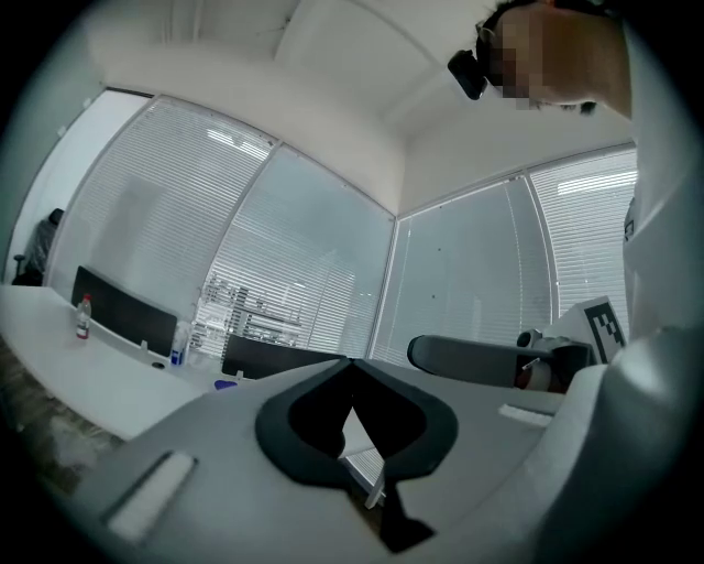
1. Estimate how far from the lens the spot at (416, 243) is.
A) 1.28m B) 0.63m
A
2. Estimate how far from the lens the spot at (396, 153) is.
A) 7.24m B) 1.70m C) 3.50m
B
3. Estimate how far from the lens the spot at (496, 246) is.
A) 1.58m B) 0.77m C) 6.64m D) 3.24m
B
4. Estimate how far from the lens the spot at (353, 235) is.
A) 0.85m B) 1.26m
B
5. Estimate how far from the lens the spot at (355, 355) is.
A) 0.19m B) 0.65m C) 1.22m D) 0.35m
C
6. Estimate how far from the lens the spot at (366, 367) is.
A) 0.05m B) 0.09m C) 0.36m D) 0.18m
B
